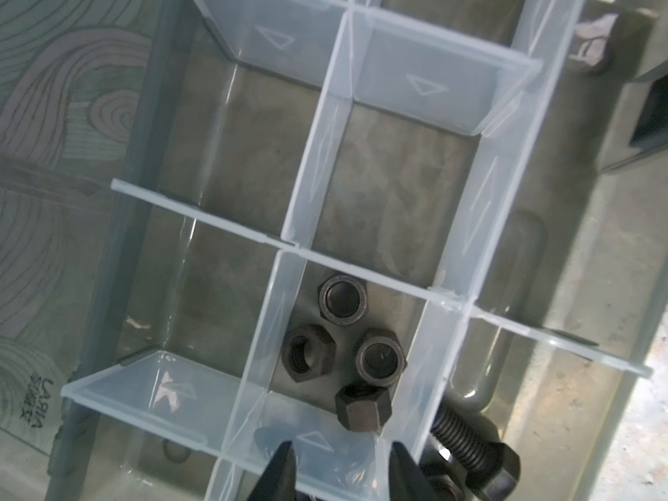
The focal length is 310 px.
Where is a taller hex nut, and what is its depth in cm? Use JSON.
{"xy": [309, 344], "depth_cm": 15.1}
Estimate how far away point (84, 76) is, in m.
0.157
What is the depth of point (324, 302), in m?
0.142
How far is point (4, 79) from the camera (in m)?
0.160
